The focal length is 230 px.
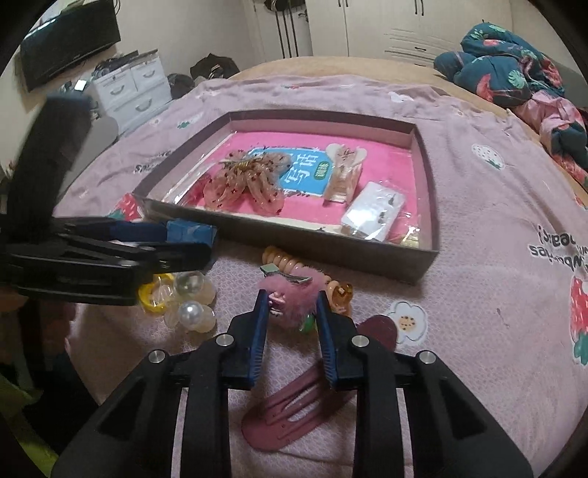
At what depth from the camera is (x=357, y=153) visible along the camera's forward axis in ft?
0.644

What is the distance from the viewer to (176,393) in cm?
5.8

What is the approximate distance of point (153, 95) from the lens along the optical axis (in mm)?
1056

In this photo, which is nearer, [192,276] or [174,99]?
[192,276]

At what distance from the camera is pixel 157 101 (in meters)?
1.099

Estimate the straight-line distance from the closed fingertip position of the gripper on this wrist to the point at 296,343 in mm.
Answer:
30

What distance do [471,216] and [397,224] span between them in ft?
0.298

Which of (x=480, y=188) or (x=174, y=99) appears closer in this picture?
(x=480, y=188)

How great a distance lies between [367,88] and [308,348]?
0.555m

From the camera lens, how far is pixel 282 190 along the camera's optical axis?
0.728 ft

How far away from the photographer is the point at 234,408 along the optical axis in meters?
0.109

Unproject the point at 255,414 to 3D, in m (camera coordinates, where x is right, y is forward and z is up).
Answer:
(-0.020, 0.098, -0.097)

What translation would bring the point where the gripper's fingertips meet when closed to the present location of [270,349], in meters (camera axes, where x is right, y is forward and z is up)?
(-0.015, 0.005, -0.033)

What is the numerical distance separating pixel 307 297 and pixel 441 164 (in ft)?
0.811

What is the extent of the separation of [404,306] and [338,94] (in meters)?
0.446

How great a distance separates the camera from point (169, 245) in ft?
0.405

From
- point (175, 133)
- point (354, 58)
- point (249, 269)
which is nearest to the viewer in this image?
point (249, 269)

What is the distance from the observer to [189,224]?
0.557ft

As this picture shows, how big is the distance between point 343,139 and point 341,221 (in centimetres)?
17.1

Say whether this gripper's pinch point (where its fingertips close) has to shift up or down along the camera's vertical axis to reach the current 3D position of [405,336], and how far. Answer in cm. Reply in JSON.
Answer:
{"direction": "down", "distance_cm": 2.6}

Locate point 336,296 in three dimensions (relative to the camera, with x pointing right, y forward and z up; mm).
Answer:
(25, 126, -31)

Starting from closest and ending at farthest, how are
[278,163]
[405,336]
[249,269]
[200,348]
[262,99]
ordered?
[200,348] → [405,336] → [249,269] → [278,163] → [262,99]

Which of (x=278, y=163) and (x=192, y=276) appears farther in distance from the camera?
(x=278, y=163)

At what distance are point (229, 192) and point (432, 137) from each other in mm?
299

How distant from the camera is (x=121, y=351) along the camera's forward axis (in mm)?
133

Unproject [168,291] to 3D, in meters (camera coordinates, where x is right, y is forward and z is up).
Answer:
(-0.103, 0.167, -0.042)

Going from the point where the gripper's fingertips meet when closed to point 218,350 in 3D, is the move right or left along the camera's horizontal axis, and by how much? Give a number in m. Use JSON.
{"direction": "left", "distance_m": 0.027}
